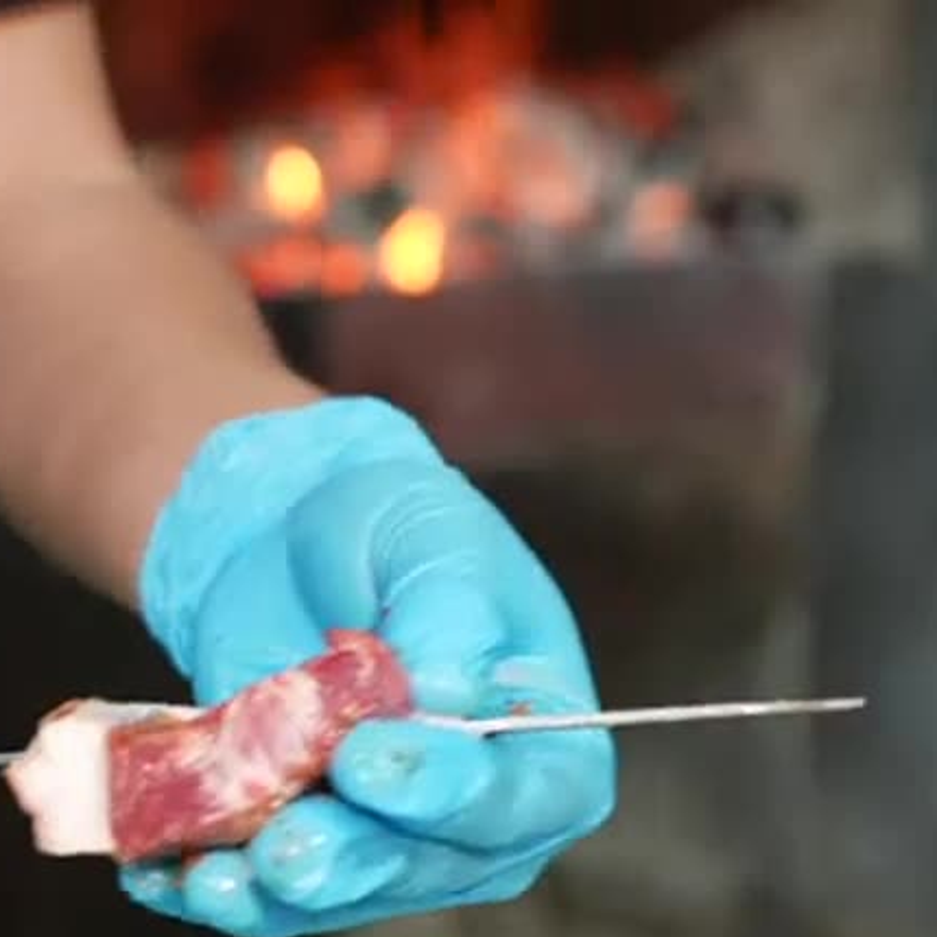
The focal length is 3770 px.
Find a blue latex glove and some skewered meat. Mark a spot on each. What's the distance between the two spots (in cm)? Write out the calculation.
Blue latex glove: at (453, 636), depth ~ 94.6 cm
Skewered meat: at (199, 756), depth ~ 90.8 cm
Gap in the image plane ~ 6.8 cm
Depth gap = 94.6 - 90.8 = 3.8 cm
Total distance = sqrt(gap in the image plane**2 + depth gap**2) = sqrt(6.8**2 + 3.8**2) = 7.8 cm
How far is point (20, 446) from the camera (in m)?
1.095
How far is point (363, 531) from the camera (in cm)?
98.9
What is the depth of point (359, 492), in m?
0.997
